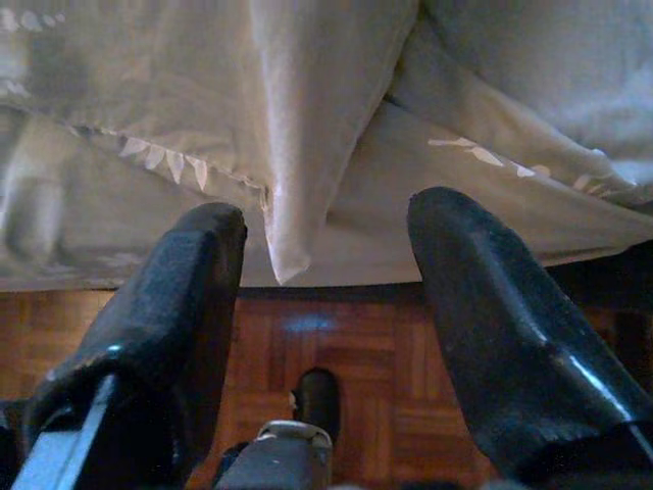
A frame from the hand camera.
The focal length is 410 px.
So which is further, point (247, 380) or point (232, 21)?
point (247, 380)
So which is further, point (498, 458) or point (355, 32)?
point (355, 32)
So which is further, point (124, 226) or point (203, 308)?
point (124, 226)
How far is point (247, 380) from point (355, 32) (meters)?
0.622
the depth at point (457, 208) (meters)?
0.081
